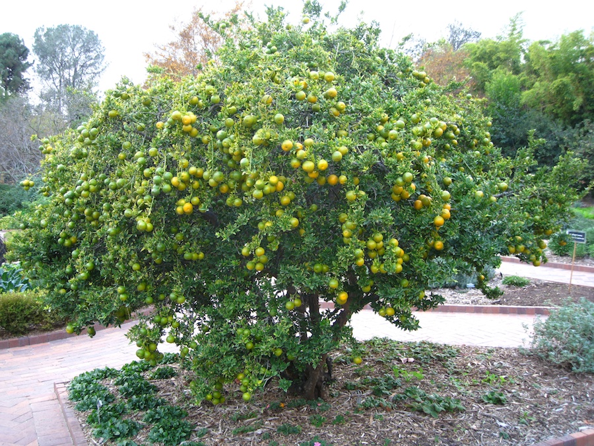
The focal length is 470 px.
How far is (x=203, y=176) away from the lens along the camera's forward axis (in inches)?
111

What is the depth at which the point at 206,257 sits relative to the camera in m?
3.45

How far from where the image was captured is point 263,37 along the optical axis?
13.4 feet

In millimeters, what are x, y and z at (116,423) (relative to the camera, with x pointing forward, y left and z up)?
(4238, 1614, -1788)

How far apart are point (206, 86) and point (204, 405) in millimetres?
3133

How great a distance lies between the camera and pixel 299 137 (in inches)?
115

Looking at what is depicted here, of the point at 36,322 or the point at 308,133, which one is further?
the point at 36,322

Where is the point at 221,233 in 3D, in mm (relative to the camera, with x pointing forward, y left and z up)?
(2992, 477, -67)

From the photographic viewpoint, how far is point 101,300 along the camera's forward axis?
133 inches

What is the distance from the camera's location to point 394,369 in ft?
17.0

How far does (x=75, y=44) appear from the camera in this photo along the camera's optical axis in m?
42.9

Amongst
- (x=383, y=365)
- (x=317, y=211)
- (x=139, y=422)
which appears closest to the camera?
(x=317, y=211)

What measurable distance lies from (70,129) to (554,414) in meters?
4.82

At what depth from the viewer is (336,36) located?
3.97 meters

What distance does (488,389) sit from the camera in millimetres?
4805

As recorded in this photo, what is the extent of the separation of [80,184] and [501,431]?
3872 mm

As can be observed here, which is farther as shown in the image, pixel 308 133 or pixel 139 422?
pixel 139 422

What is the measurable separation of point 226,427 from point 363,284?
1.99m

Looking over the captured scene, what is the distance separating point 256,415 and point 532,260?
2723 mm

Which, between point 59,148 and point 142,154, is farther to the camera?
point 59,148

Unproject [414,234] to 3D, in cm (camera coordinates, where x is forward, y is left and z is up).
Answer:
(309, -76, -8)

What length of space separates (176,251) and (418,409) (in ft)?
8.67

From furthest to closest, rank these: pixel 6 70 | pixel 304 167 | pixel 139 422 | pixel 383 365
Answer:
pixel 6 70 → pixel 383 365 → pixel 139 422 → pixel 304 167
